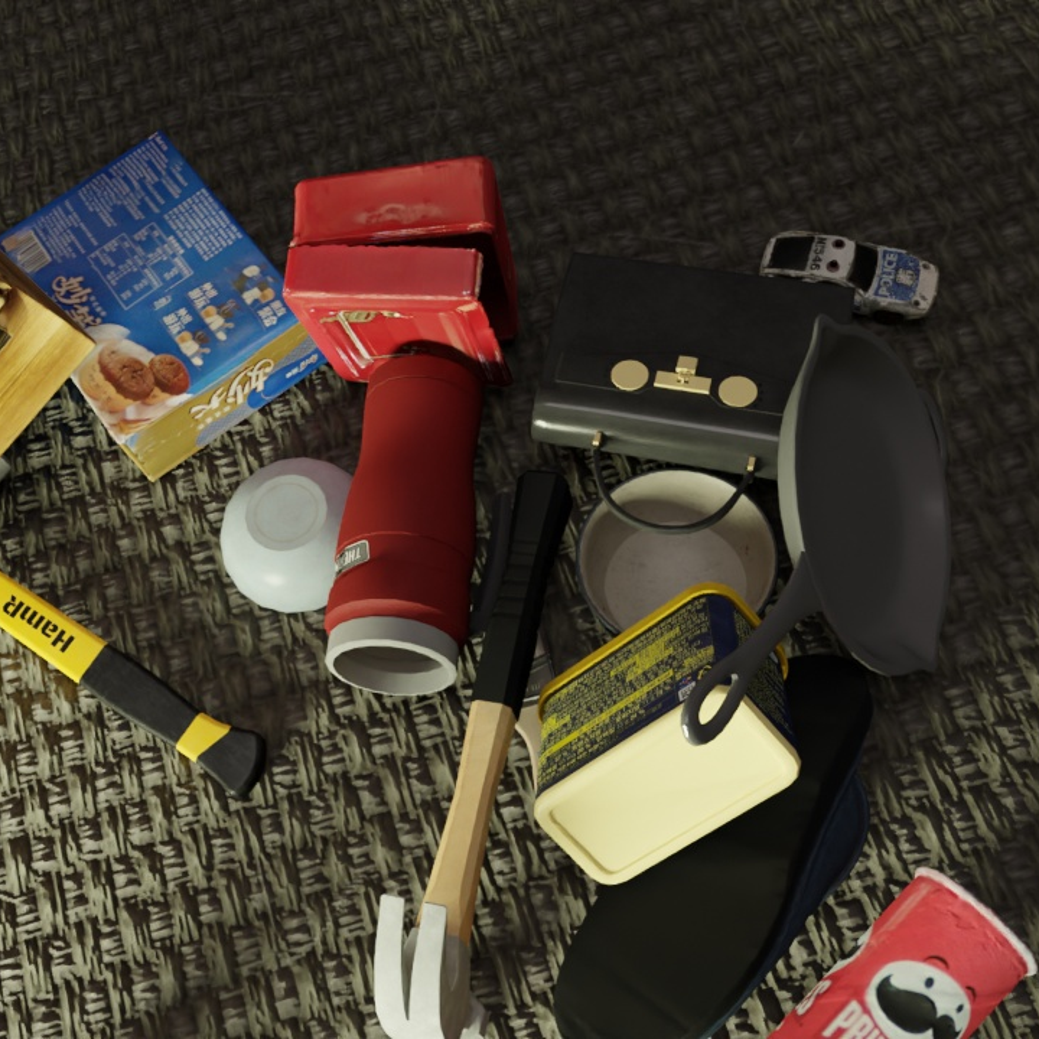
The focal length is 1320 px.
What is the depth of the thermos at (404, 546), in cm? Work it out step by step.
Opposite edges: (419, 352), (391, 695)
True span parallel to the image plane ≈ 21.1 cm
Span in the image = √((419 - 391)² + (695 - 352)²) = 344 px
Distance = focal length × true span / span in the image = 1320 × 21.1 / 344 = 81.0 cm
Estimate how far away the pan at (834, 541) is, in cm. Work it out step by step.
Opposite edges: (848, 326), (704, 745)
True span parallel to the image plane ≈ 23.3 cm
Span in the image = √((848 - 704)² + (745 - 326)²) = 443 px
Distance = focal length × true span / span in the image = 1320 × 23.3 / 443 = 69.4 cm
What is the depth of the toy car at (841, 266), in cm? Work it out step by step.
Opposite edges: (763, 254), (937, 293)
True span parallel to the image plane ≈ 11.7 cm
Span in the image = √((937 - 763)² + (293 - 254)²) = 178 px
Distance = focal length × true span / span in the image = 1320 × 11.7 / 178 = 86.8 cm
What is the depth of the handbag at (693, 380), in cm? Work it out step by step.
Opposite edges: (564, 275), (849, 320)
True span parallel to the image plane ≈ 17.2 cm
Span in the image = √((849 - 564)² + (320 - 275)²) = 289 px
Distance = focal length × true span / span in the image = 1320 × 17.2 / 289 = 78.6 cm
